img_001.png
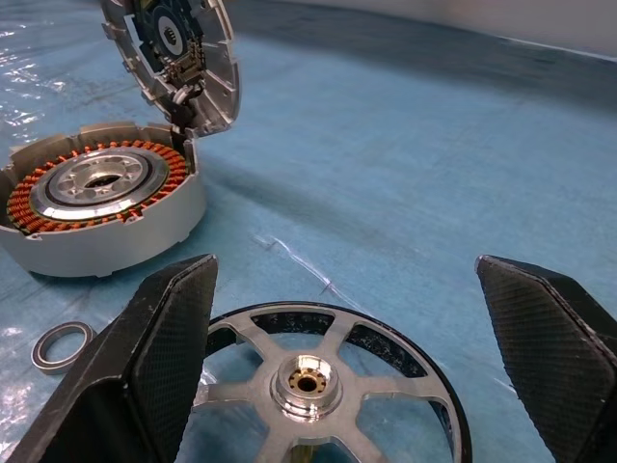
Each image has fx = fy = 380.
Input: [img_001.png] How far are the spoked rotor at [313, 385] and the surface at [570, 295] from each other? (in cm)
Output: 7.1 centimetres.
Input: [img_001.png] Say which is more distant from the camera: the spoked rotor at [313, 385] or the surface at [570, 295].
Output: The spoked rotor at [313, 385].
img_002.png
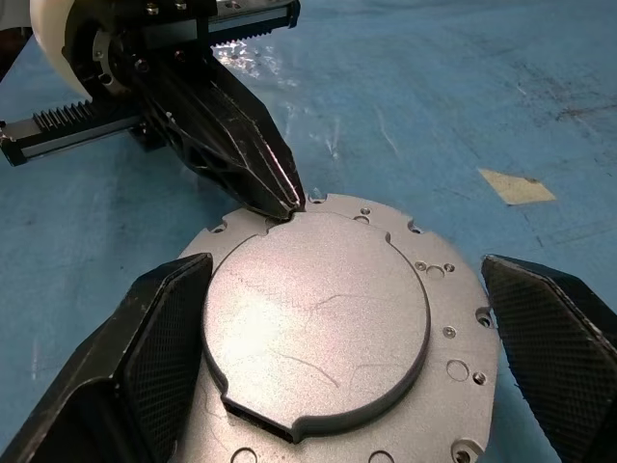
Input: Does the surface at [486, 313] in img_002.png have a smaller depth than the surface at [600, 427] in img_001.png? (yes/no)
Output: No.
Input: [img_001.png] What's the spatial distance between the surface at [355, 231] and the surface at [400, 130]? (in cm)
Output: 11.1 centimetres.
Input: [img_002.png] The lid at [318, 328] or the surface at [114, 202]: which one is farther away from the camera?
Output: The surface at [114, 202].
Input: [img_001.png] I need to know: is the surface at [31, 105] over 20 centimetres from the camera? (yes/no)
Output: Yes.
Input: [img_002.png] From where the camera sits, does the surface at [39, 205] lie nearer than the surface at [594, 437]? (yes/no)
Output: No.
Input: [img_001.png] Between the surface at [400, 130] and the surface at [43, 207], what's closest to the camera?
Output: The surface at [43, 207].
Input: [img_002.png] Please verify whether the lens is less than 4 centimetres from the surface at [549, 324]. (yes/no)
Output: No.
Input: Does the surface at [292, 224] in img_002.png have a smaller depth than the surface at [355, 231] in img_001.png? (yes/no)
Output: Yes.
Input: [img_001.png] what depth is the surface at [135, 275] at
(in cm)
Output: 17.1 centimetres.
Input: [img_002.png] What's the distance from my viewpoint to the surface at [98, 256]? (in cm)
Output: 15.9 centimetres.
